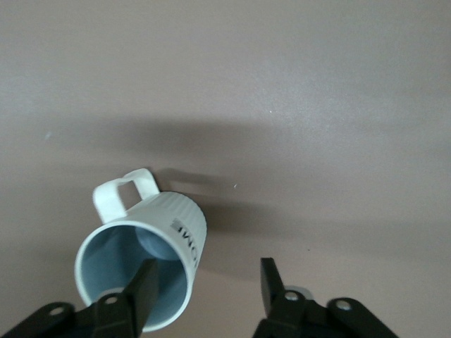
Which side edge of the frame is the handle closest to: left or right? left
Sweeping sideways from the photo's centre, which direction gets you to the handle before you hit the edge, left or right? left
